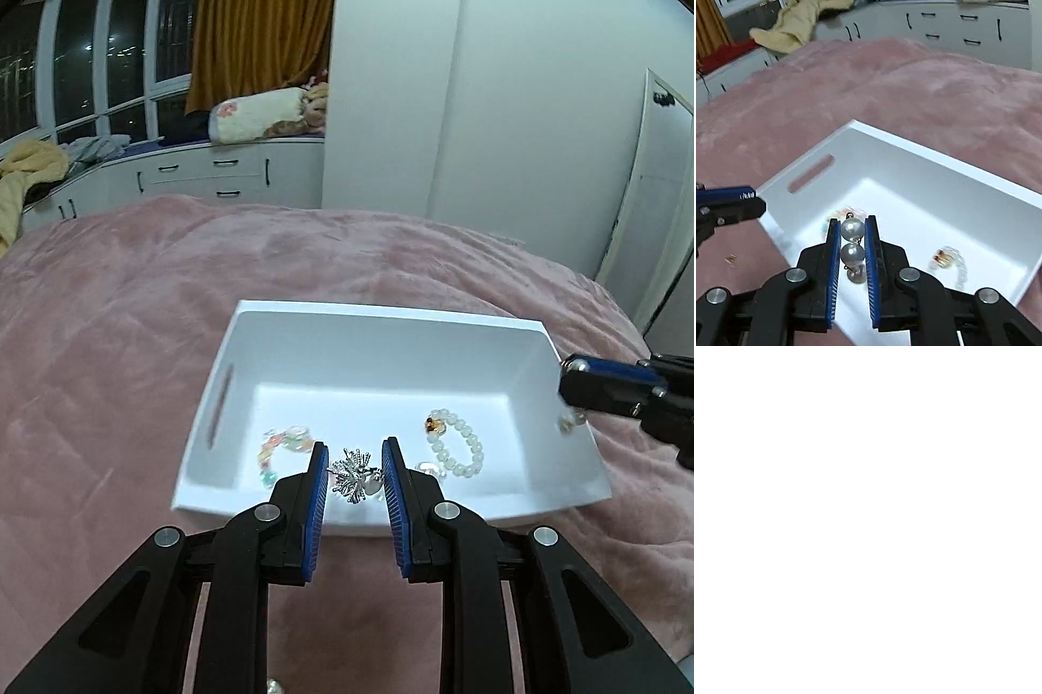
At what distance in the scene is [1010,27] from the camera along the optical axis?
1112 mm

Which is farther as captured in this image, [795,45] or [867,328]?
[795,45]

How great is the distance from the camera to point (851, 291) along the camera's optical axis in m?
0.272

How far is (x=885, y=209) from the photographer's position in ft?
1.172

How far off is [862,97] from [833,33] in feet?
4.902

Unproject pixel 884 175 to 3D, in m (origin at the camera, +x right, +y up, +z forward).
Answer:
(0.022, -0.003, 0.359)

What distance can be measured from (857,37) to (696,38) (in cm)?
132.6

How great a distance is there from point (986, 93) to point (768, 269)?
0.512 m

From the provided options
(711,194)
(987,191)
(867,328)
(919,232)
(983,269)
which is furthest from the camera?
(919,232)

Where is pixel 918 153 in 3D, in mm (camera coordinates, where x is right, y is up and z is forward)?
(53, 21, 272)

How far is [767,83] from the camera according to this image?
0.933 m

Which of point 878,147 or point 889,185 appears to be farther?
point 889,185

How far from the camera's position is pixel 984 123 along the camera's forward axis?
412 mm

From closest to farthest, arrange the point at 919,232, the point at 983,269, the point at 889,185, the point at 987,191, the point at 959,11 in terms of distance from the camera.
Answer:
the point at 987,191
the point at 983,269
the point at 919,232
the point at 889,185
the point at 959,11

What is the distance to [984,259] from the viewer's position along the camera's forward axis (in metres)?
0.260

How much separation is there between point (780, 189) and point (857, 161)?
4.95 inches

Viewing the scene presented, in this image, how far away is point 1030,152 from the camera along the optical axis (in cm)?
32.6

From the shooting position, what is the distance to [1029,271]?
21.9 centimetres

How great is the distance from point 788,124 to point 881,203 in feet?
1.048

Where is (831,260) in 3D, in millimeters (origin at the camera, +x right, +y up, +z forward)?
(-13, -32, 88)

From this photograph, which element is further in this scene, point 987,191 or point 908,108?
point 908,108

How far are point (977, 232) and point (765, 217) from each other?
0.236 metres

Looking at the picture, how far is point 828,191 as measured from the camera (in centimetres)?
37.6
